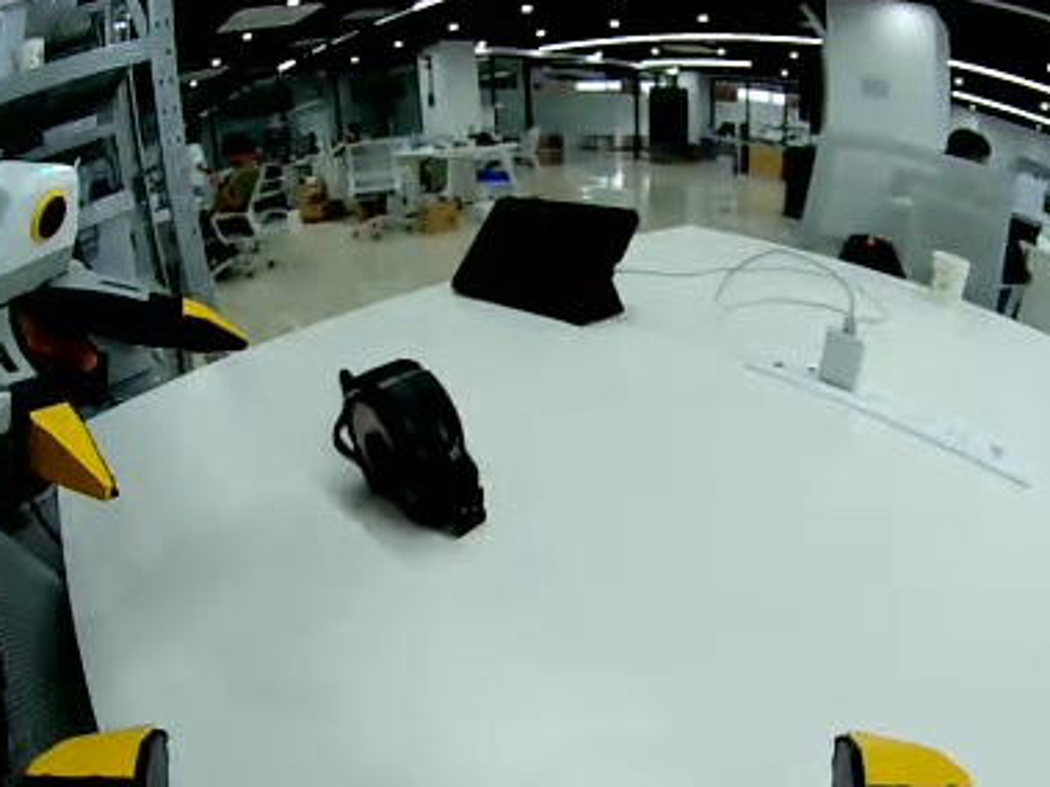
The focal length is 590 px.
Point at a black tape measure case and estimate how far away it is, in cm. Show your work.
Position in the image: (399, 432)
Edge pixels: (375, 369), (430, 525)
Size in the image = sqrt((430 - 375)^2 + (525 - 369)^2) = 165 px
Actual size: about 9.9 cm
Depth = focal length * actual size / size in the image = 590 * 9.9 / 165 = 35.4 cm
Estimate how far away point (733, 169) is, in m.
4.849
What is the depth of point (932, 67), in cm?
282.1
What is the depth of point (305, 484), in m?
0.397
